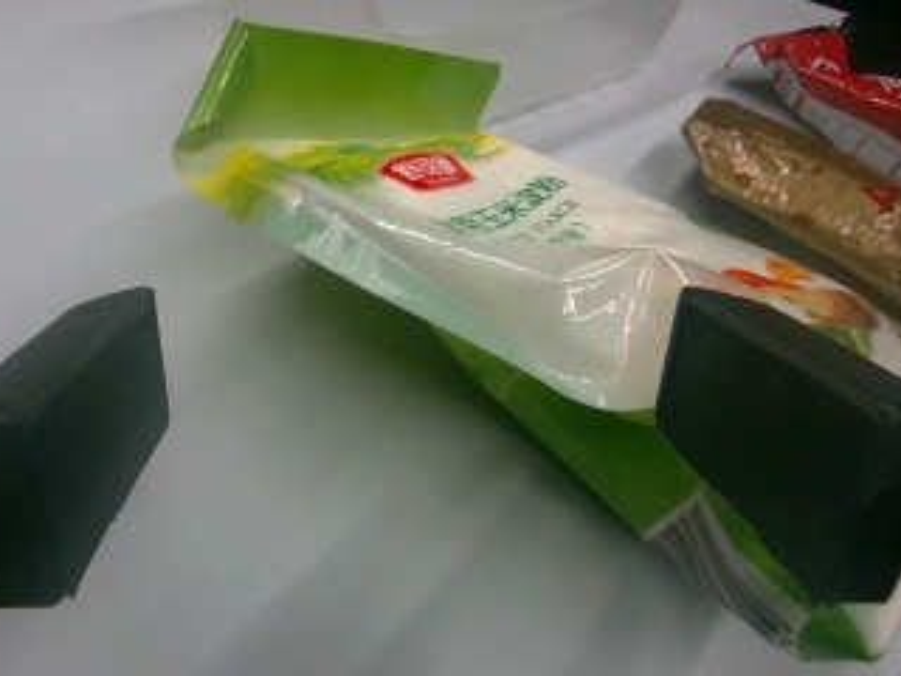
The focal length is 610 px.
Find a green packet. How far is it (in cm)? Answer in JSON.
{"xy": [333, 145], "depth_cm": 17.6}
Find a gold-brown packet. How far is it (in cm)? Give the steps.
Pixel: (879, 229)
Edges: (817, 249), (866, 171)
Size in the image = sqrt((866 - 817)^2 + (249 - 171)^2) = 92 px
Actual size: about 3.5 cm
Depth = focal length * actual size / size in the image = 610 * 3.5 / 92 = 23.2 cm
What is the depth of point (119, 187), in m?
0.220
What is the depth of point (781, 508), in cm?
7.7
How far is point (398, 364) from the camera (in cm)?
18.2
